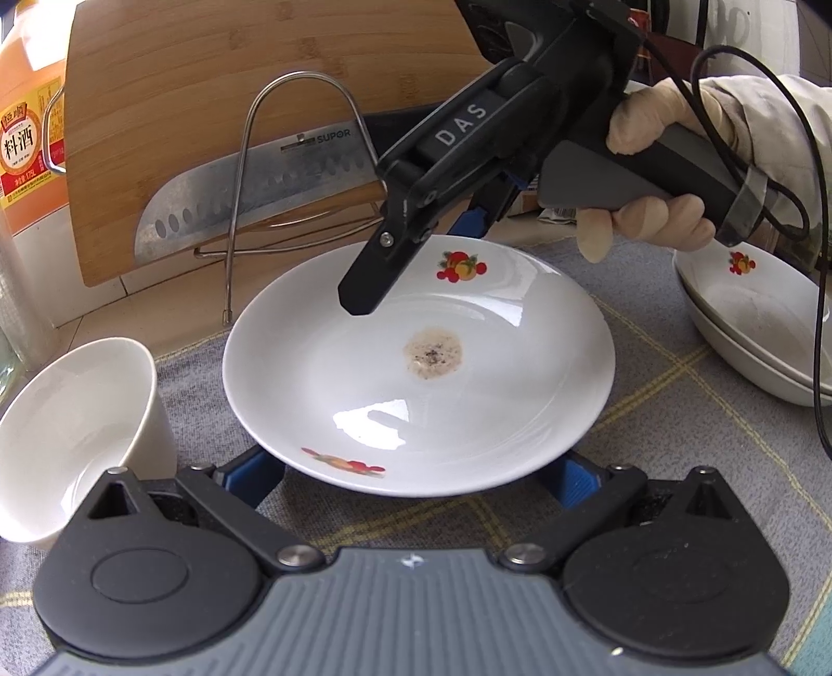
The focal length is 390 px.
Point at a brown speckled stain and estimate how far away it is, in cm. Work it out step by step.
Position in the image: (432, 352)
Endpoints: (407, 362), (460, 344)
Size in pixels = sqrt((460 - 407)^2 + (362 - 344)^2) = 56 px
Physical size ≈ 2.8 cm
Depth = focal length * physical size / size in pixels = 390 * 2.8 / 56 = 19.5 cm
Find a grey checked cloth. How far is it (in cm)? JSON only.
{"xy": [649, 364], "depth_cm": 19.0}
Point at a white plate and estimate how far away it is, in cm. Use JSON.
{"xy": [363, 394], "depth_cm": 16.7}
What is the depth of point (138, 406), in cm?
14.9
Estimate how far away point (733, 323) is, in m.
0.214
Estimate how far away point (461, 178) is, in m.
0.115
